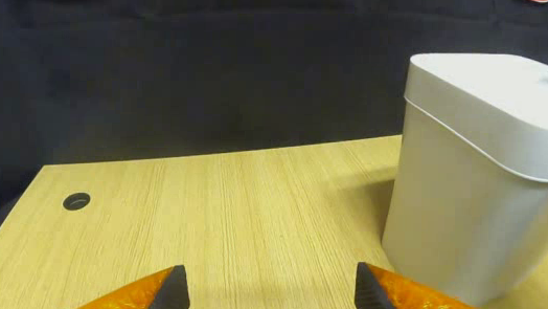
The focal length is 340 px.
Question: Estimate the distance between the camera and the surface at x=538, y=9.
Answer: 507mm.

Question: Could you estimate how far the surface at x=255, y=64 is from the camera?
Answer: 499mm.

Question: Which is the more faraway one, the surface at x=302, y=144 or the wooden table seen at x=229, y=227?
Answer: The surface at x=302, y=144.

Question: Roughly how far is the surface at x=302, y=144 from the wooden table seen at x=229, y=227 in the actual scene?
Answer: 246mm.

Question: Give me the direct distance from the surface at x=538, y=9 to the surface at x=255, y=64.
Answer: 656mm.

